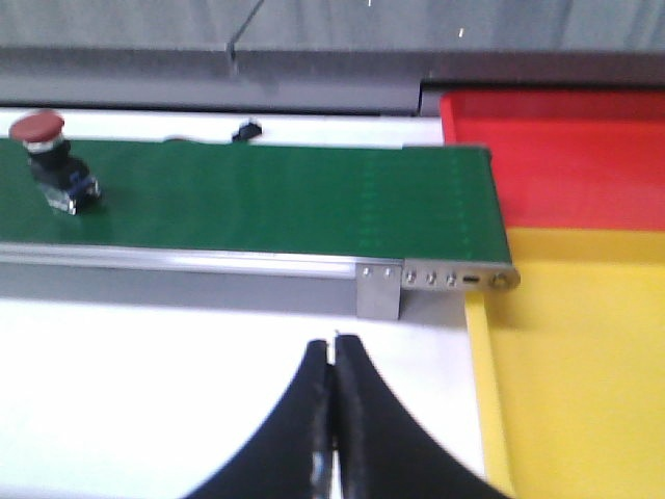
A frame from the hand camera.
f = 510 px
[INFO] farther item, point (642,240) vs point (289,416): Point (642,240).
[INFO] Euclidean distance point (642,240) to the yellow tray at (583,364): 12.9 cm.
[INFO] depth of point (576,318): 40.2 cm.
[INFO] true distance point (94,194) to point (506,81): 45.2 cm.
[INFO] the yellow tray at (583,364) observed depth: 37.3 cm.
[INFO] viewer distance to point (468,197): 41.1 cm.
